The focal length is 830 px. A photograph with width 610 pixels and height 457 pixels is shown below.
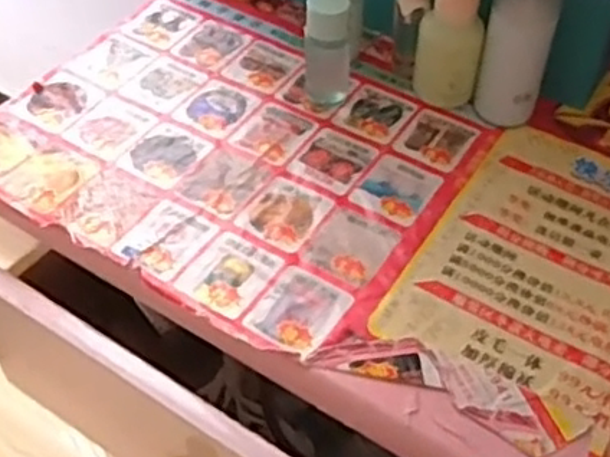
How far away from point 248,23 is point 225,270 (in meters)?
0.242

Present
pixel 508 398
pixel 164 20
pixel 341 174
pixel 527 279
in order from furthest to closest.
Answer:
pixel 164 20, pixel 341 174, pixel 527 279, pixel 508 398

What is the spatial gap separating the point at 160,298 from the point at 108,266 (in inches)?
1.53

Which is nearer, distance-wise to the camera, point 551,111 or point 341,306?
point 341,306

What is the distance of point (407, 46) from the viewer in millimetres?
567

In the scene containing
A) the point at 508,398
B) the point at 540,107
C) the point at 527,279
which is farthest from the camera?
the point at 540,107

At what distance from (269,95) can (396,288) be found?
0.597ft

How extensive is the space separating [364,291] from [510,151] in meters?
0.151

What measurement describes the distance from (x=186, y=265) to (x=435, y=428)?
0.162 metres

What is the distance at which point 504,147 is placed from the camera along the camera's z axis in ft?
1.762

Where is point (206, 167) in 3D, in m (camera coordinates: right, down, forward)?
(-0.061, -0.039, 0.520)

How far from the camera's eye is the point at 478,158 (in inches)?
20.86

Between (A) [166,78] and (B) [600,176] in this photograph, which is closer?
(B) [600,176]

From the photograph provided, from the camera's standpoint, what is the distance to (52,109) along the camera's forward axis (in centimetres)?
55.4

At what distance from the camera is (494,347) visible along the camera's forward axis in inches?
17.13

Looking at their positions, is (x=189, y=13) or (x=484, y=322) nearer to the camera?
(x=484, y=322)

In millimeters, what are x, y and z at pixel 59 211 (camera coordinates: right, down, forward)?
(-142, -10, 491)

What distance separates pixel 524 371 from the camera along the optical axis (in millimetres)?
425

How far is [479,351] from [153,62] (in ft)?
1.016

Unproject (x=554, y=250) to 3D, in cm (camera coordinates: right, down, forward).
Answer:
(14.5, 1.3, 48.0)

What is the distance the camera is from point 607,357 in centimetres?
43.1

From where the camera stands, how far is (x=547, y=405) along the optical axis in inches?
16.22

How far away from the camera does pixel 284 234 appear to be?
484mm
